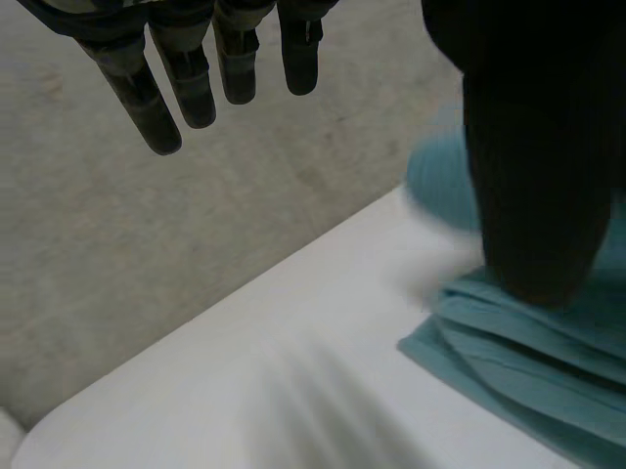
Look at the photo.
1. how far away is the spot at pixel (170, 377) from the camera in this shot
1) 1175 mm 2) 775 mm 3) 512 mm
3
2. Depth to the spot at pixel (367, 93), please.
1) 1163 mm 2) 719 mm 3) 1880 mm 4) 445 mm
2
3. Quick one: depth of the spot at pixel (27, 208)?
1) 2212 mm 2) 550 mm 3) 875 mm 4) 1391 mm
2
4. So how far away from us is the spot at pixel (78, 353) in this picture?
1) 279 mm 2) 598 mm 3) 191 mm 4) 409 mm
2
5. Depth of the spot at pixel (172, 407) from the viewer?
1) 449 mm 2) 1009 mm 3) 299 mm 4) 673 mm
1
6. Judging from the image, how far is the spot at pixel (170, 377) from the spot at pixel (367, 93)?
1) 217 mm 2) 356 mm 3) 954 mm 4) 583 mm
4
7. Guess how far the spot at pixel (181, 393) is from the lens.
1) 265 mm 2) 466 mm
2
